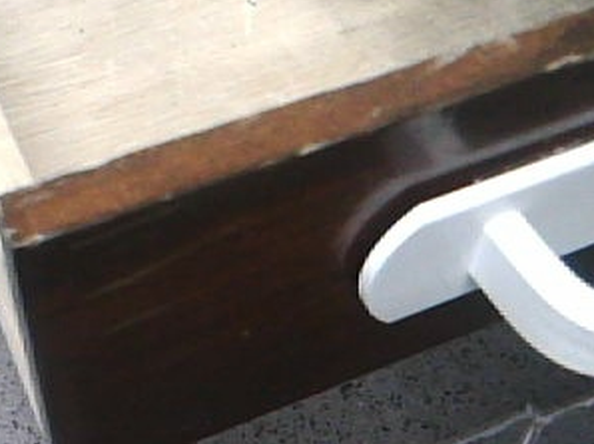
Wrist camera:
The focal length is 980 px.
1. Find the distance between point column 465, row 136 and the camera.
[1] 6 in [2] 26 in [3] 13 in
1
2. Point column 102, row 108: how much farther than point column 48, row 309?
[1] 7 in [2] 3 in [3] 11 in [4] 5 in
4
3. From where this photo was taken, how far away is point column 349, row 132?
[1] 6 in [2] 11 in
1
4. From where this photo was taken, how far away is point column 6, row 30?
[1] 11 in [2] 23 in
1
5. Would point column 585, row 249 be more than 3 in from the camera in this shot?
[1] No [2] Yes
2
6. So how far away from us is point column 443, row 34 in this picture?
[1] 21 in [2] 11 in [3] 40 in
2
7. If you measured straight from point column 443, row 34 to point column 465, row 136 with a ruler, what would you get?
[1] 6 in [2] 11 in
1
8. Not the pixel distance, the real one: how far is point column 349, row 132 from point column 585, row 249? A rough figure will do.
3 in
